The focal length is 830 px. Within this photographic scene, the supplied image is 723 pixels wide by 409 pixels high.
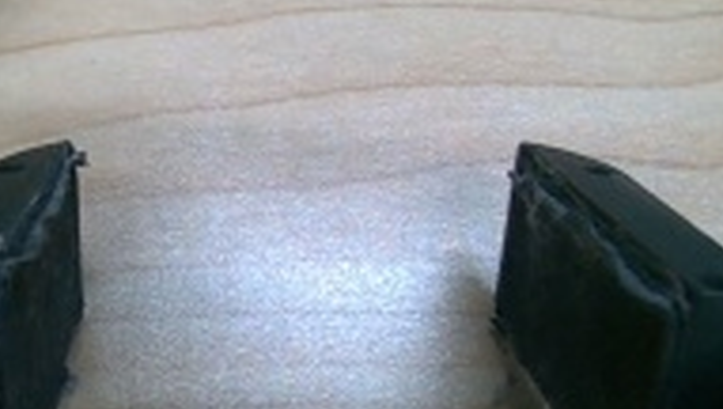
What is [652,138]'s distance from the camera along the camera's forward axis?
13.5 cm

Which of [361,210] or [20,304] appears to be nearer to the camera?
[20,304]

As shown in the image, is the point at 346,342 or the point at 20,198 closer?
the point at 20,198

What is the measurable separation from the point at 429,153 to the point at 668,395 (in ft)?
0.205

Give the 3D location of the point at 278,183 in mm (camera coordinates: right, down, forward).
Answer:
(-13, -3, 121)

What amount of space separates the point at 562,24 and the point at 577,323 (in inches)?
2.91

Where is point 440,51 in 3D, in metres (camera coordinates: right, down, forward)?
(0.012, -0.025, 0.137)

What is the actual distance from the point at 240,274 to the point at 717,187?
2.85 inches

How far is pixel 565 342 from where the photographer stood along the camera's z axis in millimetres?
85

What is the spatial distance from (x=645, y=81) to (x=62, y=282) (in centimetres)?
9.8

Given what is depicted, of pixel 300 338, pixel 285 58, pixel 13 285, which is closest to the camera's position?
pixel 13 285

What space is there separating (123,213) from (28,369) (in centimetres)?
4.4

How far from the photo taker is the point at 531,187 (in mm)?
91

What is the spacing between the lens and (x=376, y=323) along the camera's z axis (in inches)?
4.50

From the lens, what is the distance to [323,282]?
0.379 feet

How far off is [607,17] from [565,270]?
0.074 meters

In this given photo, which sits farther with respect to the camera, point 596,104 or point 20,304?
point 596,104

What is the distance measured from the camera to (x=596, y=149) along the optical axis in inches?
5.20

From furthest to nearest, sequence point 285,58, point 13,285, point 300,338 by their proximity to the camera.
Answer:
point 285,58
point 300,338
point 13,285

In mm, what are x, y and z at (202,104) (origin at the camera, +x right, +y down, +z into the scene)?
(-25, -16, 126)

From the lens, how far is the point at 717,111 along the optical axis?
13.9 centimetres

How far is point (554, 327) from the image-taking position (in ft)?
0.286

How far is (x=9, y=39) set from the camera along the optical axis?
12.6cm
